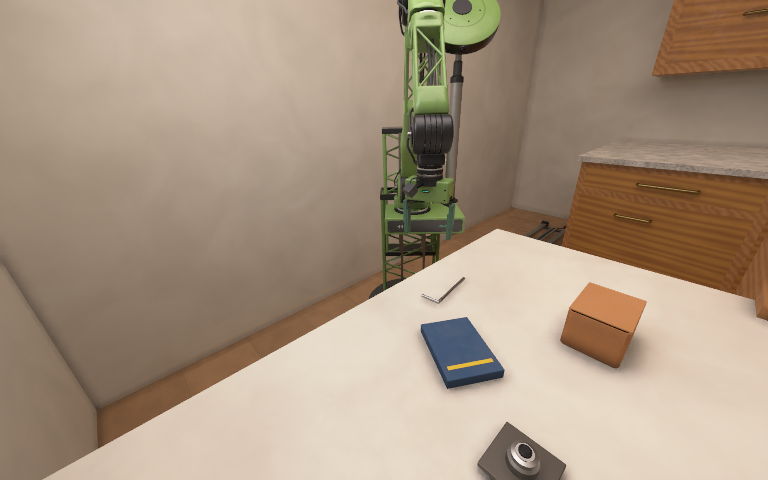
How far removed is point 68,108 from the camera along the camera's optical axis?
1.078 m

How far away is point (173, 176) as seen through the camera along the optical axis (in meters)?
1.350

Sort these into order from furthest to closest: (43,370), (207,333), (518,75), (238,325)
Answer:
(518,75)
(238,325)
(207,333)
(43,370)

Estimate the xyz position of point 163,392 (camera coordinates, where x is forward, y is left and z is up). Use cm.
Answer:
(148.8, 110.9, -76.7)

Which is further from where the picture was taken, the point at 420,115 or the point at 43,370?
the point at 43,370

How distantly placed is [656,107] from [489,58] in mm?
1577

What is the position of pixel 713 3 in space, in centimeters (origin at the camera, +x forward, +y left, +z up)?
(207.3, -231.0, 165.8)

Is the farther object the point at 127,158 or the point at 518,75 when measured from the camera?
the point at 518,75

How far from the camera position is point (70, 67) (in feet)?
3.458

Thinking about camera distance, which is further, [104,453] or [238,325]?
[238,325]

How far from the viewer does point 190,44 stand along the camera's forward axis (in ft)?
4.128

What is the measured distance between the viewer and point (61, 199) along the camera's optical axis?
44.55 inches

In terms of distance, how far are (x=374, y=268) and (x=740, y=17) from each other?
308.5cm

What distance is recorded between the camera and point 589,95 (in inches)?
118.60

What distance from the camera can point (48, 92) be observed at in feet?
3.401

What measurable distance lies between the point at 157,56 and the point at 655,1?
12.123ft

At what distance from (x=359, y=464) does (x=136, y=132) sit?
1.471 meters

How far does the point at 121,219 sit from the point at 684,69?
376.6cm

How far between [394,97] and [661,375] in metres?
2.016

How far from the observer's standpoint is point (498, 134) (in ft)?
10.514

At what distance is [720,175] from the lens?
5.790 ft

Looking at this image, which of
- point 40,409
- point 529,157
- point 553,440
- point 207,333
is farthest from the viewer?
point 529,157

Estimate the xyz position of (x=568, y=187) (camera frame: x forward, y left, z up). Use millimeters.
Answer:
(3402, -2122, 604)
